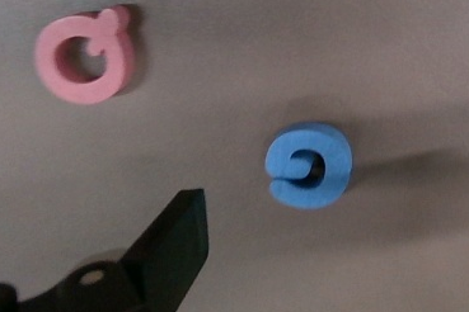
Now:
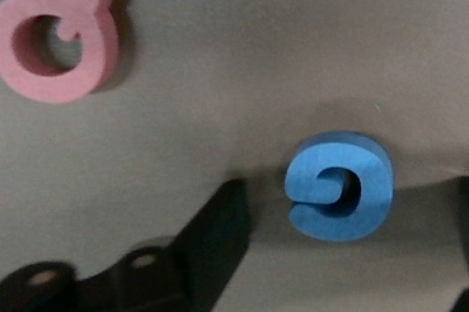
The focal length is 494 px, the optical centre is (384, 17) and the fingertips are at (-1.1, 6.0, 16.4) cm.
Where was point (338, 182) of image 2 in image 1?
[307, 161]
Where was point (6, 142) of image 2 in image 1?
[49, 136]
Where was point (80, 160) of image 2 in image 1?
[106, 149]
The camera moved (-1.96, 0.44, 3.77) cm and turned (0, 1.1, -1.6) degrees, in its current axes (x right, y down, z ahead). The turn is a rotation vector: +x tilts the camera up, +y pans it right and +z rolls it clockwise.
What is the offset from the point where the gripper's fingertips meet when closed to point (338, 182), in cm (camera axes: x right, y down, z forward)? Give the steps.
In image 1: (307, 161)
Lens distortion: small
With the camera's turn undone = (307, 161) rotated by (0, -1.1, 1.6) degrees = (293, 159)
Shift in x = 293 - 338 = -45 px
Pixels from centre = 293 - 384 = -91 px
Depth = (focal length * move right - pixels from centre * move ahead) / shift = (494 * (-1.96) - (-91) * 3.77) / (-45) = (-968.24 - (-343.07)) / (-45) = -625.17 / (-45) = 13.9 cm
Right of the camera = (x - centre x) * depth / focal length = (338 - 384) * 13.9 / 494 = -1.3 cm
Down from the camera = (y - centre y) * depth / focal length = (182 - 17) * 13.9 / 494 = 4.6 cm
From the fingertips = (right, down, depth) - fingertips = (-1.3, 4.6, 13.9) - (-1.1, 6.0, 16.4) = (-0.2, -1.4, -2.5) cm
If I closed now, would that point be between the fingertips? maybe
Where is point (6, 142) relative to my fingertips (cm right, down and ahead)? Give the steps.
In image 1: (49, 136)
Lens distortion: small, but the parallax is too slight for a reliable depth
Depth by eye ≈ 14.5 cm
Right of the camera = (x - centre x) * depth / focal length = (6 - 384) * 14.5 / 494 = -11.1 cm
Down from the camera = (y - centre y) * depth / focal length = (142 - 17) * 14.5 / 494 = 3.7 cm
From the fingertips = (right, down, depth) - fingertips = (-11.1, 3.7, 14.5) - (-1.1, 6.0, 16.4) = (-10.0, -2.3, -1.9) cm
If I closed now, would that point be between the fingertips? no
